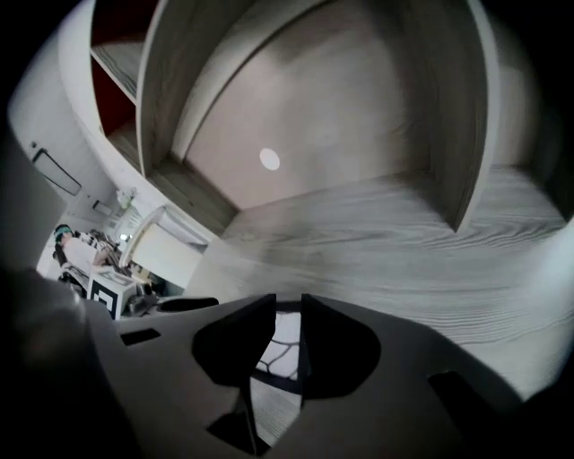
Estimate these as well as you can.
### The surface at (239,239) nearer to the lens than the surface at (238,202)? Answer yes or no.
Yes.

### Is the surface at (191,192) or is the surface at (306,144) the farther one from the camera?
surface at (191,192)

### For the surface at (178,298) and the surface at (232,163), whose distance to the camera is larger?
surface at (232,163)

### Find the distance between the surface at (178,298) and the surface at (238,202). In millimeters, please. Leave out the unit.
379

